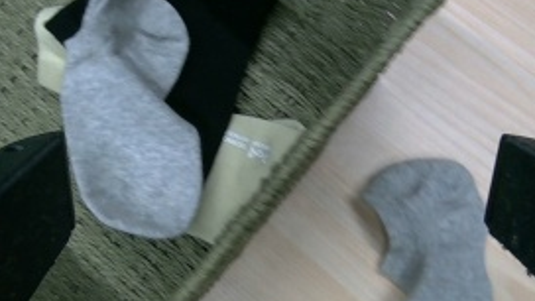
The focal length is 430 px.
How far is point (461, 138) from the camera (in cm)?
26.4
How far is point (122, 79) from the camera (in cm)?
22.6
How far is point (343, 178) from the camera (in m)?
0.265
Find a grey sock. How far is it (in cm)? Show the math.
Location: (423, 195)
Endpoints: (383, 264), (483, 254)
Span in the image = √((483 − 383)² + (264 − 254)²) = 100 px
Actual span ≈ 5.6 cm
Distance = focal length × actual span ÷ span in the image = 430 × 5.6 ÷ 100 = 24.1 cm
